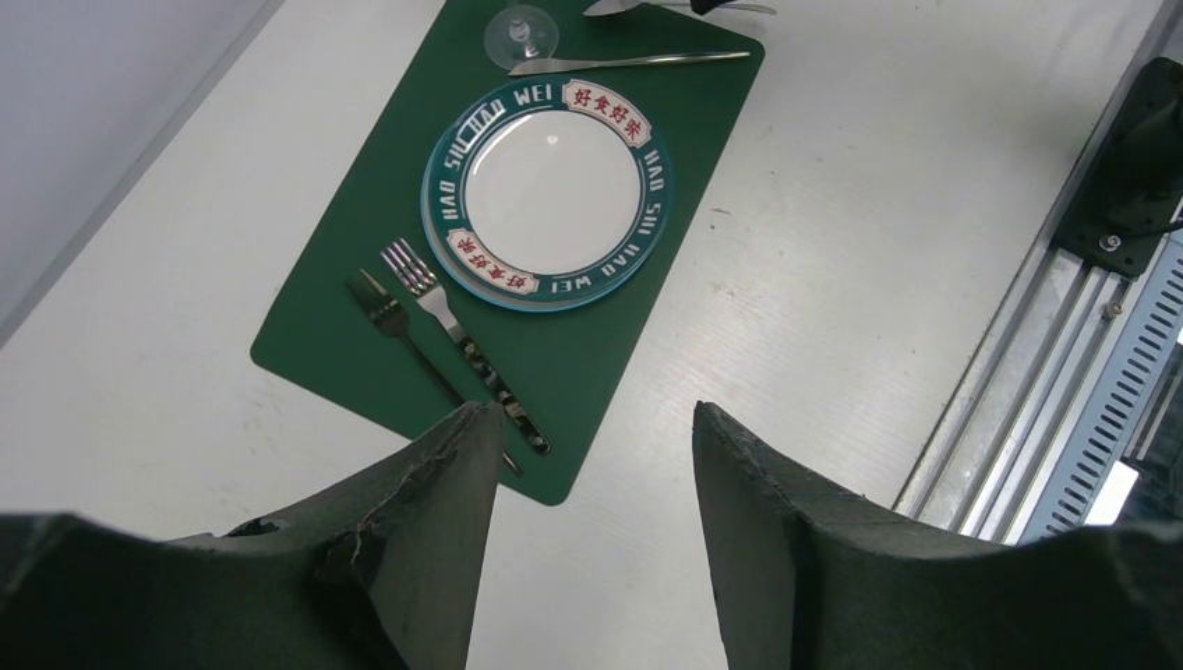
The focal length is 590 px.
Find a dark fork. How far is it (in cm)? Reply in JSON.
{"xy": [388, 314], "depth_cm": 50.4}
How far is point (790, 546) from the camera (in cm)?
7.3
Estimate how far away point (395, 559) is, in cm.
7.6
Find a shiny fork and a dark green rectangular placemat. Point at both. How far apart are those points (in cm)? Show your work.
Shiny fork: at (401, 257), depth: about 51.1 cm
Dark green rectangular placemat: at (560, 352), depth: about 49.1 cm
Difference in the image plane: about 16.2 cm
Depth difference = 51.1 - 49.1 = 2.0 cm
Distance = sqrt(difference in the image plane^2 + depth difference^2) = sqrt(16.2^2 + 2.0^2) = 16.3 cm
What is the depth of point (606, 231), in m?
0.489
